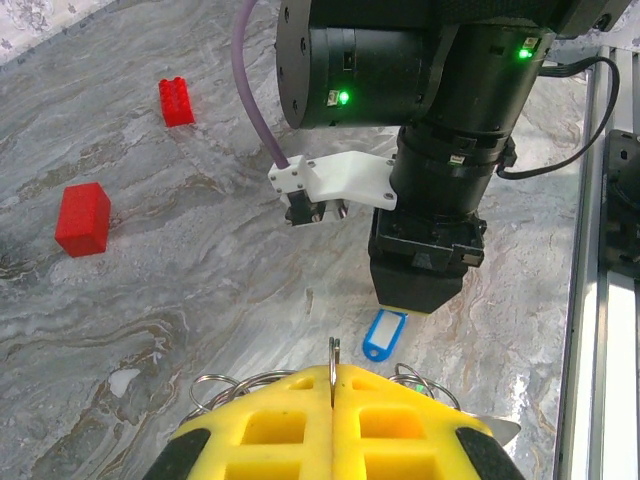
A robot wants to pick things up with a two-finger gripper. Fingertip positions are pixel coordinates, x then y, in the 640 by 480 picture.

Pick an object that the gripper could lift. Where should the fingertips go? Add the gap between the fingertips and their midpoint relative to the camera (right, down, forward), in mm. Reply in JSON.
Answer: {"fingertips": [[47, 224], [134, 220]], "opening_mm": 78, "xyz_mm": [-214, -17, 355]}

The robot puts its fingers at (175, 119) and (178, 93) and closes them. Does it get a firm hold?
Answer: No

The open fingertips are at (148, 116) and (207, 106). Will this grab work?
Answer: Yes

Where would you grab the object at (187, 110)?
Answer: [[154, 109], [199, 101]]

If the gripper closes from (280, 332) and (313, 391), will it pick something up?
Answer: No

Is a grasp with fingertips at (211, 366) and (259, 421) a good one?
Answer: Yes

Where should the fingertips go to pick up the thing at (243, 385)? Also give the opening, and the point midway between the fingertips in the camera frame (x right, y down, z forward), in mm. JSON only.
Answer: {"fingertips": [[209, 404], [285, 366]], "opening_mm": 57, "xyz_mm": [-54, 103, 278]}

